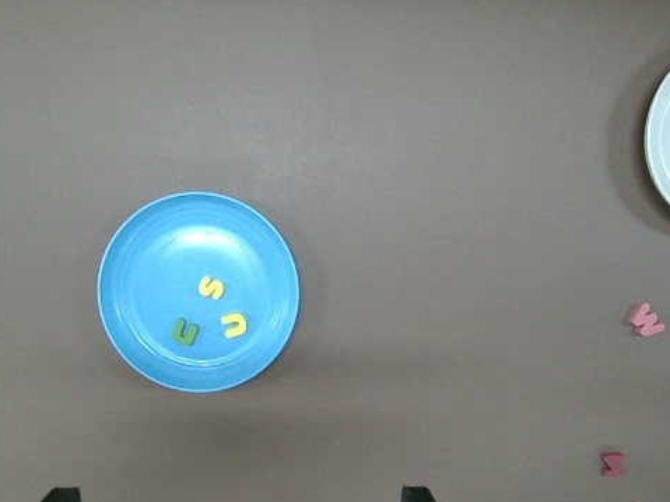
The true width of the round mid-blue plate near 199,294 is 198 mm.
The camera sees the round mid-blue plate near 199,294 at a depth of 551 mm.
